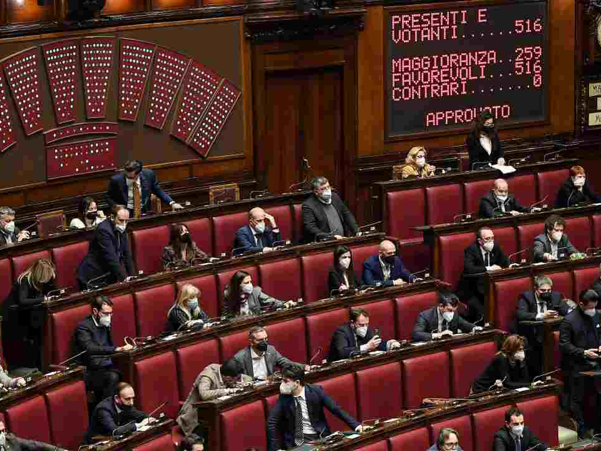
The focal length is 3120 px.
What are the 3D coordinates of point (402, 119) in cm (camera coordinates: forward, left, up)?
(2076, -68, 71)

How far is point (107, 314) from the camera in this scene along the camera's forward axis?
14.8 meters

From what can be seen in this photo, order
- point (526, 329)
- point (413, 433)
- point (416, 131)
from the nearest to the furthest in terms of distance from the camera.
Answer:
point (413, 433) < point (526, 329) < point (416, 131)

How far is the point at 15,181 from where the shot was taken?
1755cm

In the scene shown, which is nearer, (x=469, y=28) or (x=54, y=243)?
(x=54, y=243)

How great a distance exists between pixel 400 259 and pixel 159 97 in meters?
2.03

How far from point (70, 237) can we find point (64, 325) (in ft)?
5.33

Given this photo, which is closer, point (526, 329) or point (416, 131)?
point (526, 329)

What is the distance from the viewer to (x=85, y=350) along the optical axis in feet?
48.5

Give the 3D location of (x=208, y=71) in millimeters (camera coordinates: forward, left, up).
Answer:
(19297, 566, 953)

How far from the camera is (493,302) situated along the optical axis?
17.0 m

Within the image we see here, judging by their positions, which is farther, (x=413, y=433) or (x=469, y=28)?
(x=469, y=28)

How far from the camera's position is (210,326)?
1516 centimetres

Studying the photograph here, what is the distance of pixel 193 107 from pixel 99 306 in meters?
4.50

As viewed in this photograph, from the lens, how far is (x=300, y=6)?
1967 cm

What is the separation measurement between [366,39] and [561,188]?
1.82 meters

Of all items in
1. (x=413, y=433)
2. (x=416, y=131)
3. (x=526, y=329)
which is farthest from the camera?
(x=416, y=131)

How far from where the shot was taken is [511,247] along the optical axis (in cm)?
1828

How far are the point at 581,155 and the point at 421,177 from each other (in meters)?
3.36

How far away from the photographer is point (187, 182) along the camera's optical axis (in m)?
19.2

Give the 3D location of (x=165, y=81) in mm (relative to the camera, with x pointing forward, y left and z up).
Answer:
(18907, 816, 869)

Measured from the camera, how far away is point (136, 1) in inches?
733

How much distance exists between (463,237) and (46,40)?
2629 mm
